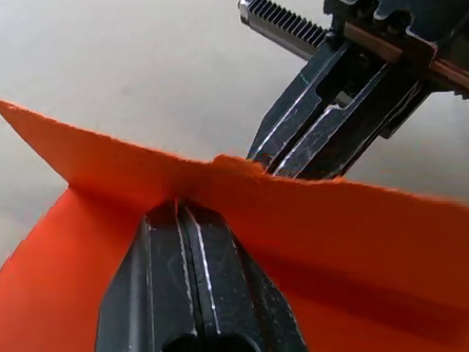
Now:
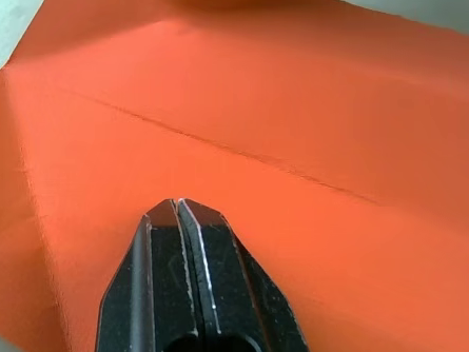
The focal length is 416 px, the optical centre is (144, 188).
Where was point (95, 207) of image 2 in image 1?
hidden
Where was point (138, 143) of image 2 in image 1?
hidden
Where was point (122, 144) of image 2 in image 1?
hidden
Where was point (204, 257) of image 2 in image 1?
on the gripper
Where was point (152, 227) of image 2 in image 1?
on the gripper
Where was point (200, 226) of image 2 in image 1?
on the gripper
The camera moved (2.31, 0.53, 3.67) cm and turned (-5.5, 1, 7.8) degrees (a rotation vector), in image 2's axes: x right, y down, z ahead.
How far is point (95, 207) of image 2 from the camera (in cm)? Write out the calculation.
Same point in image 1: hidden, so can't triangulate
Depth ≈ 10.4 cm
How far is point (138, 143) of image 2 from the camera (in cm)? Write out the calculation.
Same point in image 1: hidden, so can't triangulate
Depth ≈ 11.6 cm
